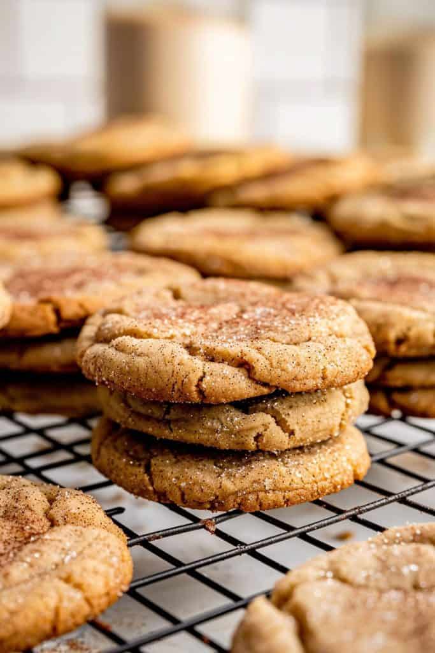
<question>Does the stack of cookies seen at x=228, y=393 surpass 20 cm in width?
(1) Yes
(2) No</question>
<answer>2</answer>
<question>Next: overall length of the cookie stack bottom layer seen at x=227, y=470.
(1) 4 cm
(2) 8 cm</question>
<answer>2</answer>
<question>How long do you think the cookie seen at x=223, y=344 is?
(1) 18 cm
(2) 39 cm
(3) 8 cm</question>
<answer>3</answer>
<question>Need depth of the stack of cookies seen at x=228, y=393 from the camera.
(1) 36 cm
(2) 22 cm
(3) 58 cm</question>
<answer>1</answer>
